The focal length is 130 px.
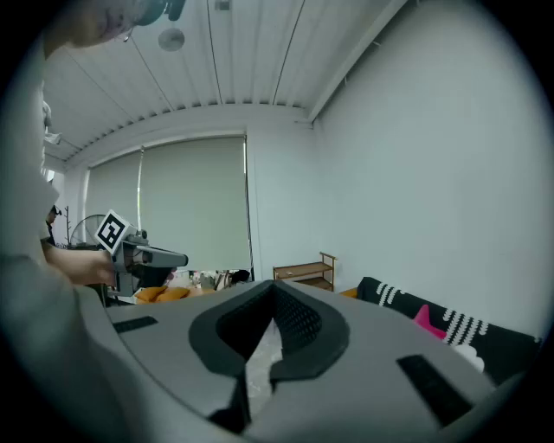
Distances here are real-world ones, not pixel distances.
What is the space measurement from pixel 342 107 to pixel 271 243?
1.979m

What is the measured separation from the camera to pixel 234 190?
1.761 metres

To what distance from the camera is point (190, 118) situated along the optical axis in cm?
146.2

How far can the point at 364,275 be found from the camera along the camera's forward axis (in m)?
1.147

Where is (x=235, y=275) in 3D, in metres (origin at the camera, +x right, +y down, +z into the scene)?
(-0.546, 0.791, 1.657)

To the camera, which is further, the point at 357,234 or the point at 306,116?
the point at 306,116

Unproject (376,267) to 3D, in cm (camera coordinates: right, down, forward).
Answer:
(95.4, 47.3, 100.8)

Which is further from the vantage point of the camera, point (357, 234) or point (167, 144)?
point (167, 144)

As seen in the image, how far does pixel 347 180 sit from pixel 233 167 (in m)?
1.529

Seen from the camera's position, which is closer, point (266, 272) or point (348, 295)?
point (348, 295)

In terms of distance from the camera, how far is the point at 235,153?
1780 millimetres

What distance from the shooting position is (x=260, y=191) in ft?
5.475

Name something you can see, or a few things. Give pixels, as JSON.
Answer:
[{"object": "blanket", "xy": [434, 323]}]

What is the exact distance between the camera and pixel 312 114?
5.385ft

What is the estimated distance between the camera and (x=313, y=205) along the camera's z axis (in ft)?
5.805

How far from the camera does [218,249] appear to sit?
169.6cm

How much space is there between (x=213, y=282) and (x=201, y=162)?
5.667ft

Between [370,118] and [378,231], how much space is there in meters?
1.089
